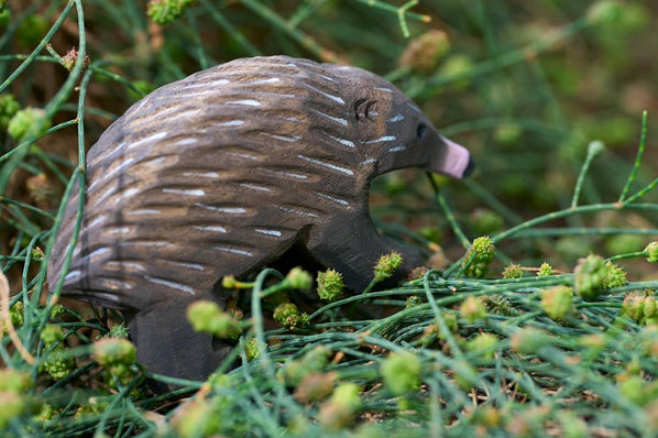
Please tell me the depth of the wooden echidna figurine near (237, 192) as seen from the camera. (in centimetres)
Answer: Approximately 29.4 centimetres.
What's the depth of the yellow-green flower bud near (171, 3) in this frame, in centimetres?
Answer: Approximately 32.9 centimetres.
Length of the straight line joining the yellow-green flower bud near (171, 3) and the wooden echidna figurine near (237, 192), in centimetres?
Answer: Approximately 6.0 centimetres.
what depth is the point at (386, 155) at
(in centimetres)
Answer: Approximately 31.2 centimetres.
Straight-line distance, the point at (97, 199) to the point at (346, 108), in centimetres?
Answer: Approximately 5.8 centimetres.
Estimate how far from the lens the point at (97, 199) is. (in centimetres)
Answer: Approximately 29.1 centimetres.
